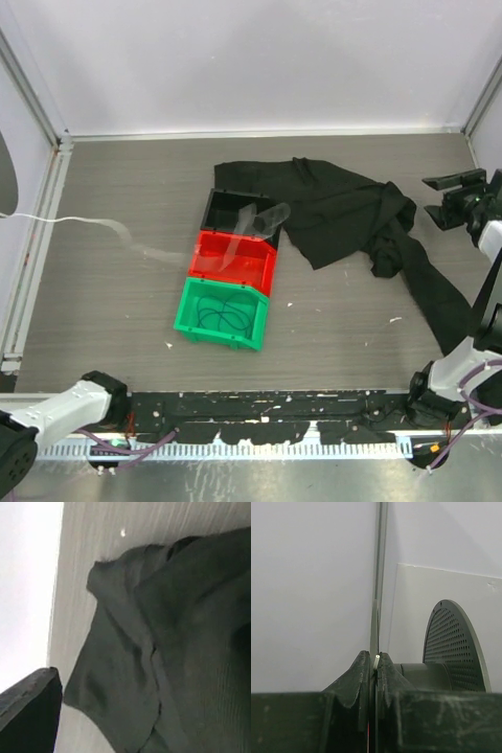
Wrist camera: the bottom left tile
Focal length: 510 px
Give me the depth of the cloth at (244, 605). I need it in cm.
That's 18.9 centimetres.
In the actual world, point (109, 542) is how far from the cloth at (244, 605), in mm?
That's roughly 283 millimetres.
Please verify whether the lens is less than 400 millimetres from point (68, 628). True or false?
False
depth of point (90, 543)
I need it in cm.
The depth is 49.5 centimetres.
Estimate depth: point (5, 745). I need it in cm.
10.4 centimetres, roughly.
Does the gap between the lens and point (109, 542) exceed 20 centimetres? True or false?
True
